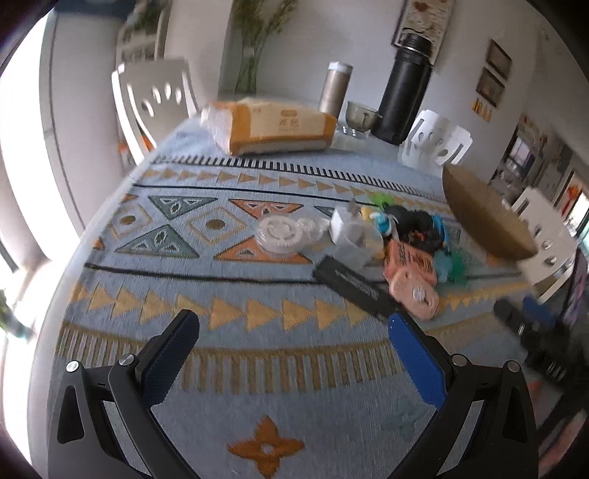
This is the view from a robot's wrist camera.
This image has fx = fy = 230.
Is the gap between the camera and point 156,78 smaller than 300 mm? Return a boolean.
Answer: false
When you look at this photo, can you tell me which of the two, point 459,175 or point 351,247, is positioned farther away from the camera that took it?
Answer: point 459,175
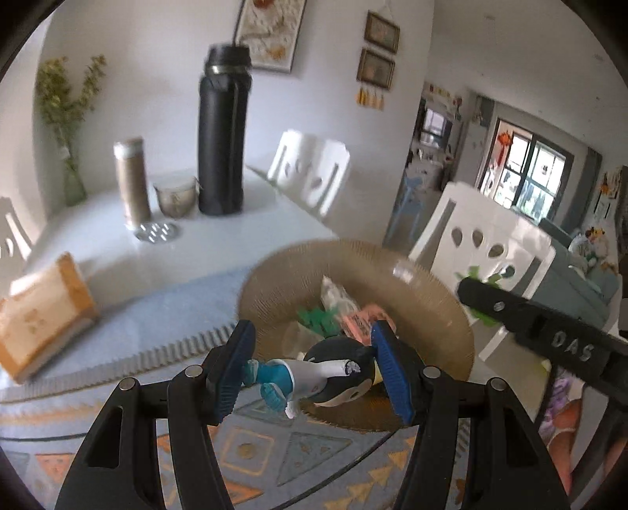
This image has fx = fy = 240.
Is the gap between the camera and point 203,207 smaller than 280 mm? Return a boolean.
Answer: false
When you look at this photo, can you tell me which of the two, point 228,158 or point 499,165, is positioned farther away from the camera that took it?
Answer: point 499,165
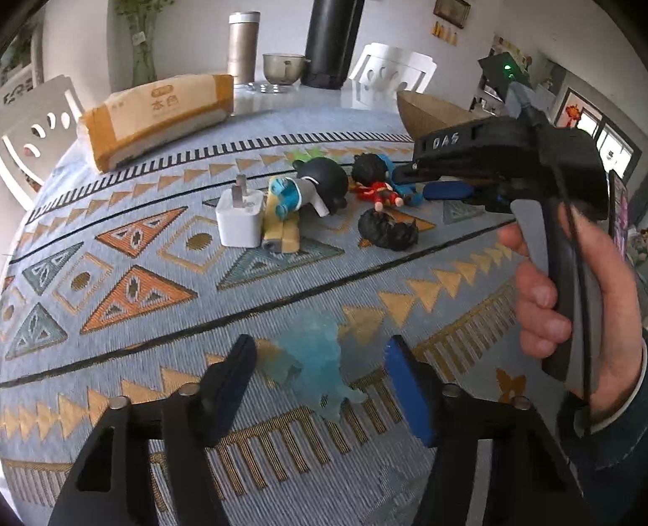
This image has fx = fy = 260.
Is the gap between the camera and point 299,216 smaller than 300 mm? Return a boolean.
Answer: true
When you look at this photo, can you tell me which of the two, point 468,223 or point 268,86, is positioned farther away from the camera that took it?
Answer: point 268,86
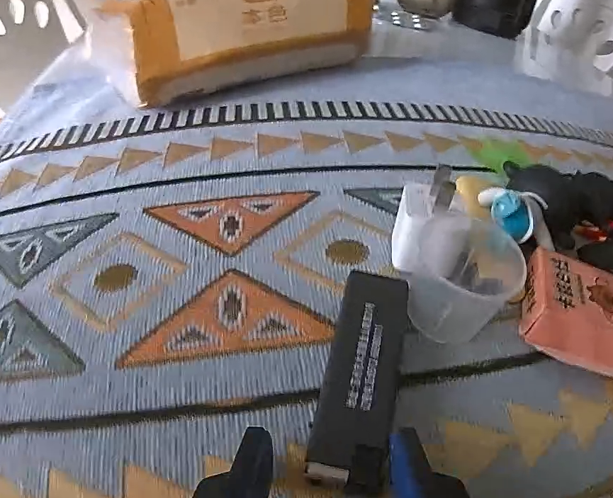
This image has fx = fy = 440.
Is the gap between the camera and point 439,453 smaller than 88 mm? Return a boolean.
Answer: false
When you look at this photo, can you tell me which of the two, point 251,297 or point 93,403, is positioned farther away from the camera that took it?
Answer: point 251,297
